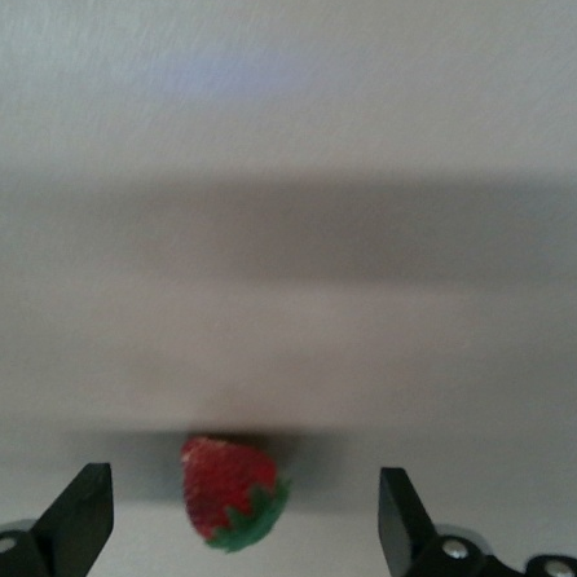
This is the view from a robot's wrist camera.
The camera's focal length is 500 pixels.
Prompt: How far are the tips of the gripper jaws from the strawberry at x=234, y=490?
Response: 1.6 cm

